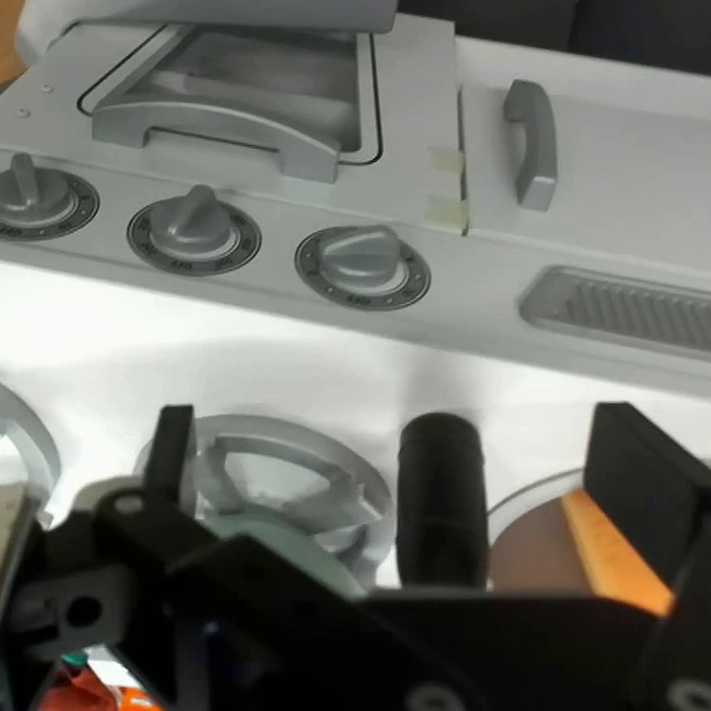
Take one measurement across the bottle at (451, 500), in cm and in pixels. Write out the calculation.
Real size ≈ 3.4 cm
Opposite edges: (397, 500), (486, 500)
Size in pixels = 486 - 397 = 89 px
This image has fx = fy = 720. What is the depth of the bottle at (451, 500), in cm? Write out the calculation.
Distance = focal length · real size / size in pixels = 720 · 3.4 / 89 = 27.5 cm
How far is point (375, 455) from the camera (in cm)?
32.3
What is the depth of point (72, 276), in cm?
29.0
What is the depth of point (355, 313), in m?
0.286
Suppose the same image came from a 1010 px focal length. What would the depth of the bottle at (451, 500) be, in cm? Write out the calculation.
Distance = focal length · real size / size in pixels = 1010 · 3.4 / 89 = 38.6 cm
